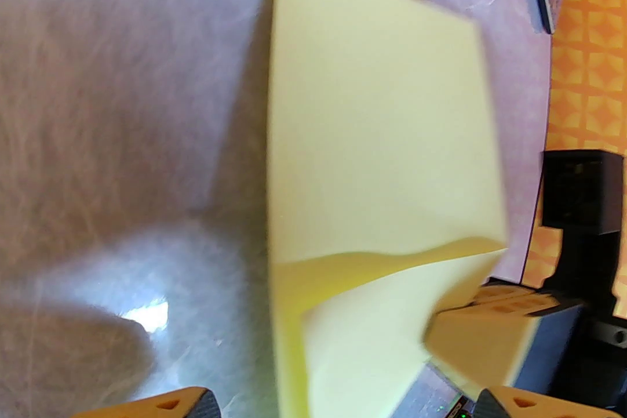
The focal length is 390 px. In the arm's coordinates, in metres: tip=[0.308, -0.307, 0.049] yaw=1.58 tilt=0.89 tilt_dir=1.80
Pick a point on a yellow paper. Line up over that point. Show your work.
Yellow paper: at (363, 146)
Going straight down, the gripper lands at: (218, 334)
Gap right in the picture ≈ 0.068 m
Gap up in the picture ≈ 0.051 m
Picture right, in the arm's axes = (cos(yaw), sin(yaw)) = (cos(1.58), sin(1.58)) = (-0.009, 1.000)
Picture up, in the arm's axes = (-sin(yaw), cos(yaw)) = (-1.000, -0.009)
Move = gap right × picture right + gap up × picture up = 0.068 × (-0.009, 1.000) + 0.051 × (-1.000, -0.009) = (-0.052, 0.068) m
New position = tip + move = (0.308, -0.307) + (-0.052, 0.068) = (0.256, -0.239) m
Distance to move = √((-0.052)² + 0.068²) = 0.086 m
Lined up to begin with (within 0.02 m)? 0.086 ≥ 0.02, so no
